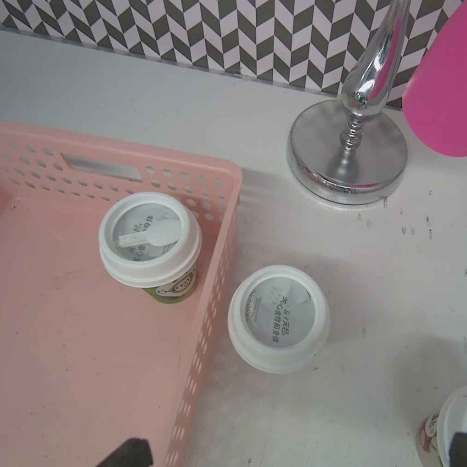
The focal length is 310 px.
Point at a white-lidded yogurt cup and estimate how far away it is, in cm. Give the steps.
Location: (152, 267)
Endpoints: (102, 219), (195, 263)
Size in the image = √((195 − 102)² + (263 − 219)²) = 103 px
Real size ≈ 7.4 cm
Distance = focal length × real size / size in the image = 310 × 7.4 / 103 = 22.3 cm
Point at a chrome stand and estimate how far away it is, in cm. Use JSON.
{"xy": [348, 151], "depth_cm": 36.9}
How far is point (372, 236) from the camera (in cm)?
34.3
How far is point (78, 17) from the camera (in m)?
0.42
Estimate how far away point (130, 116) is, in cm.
39.5
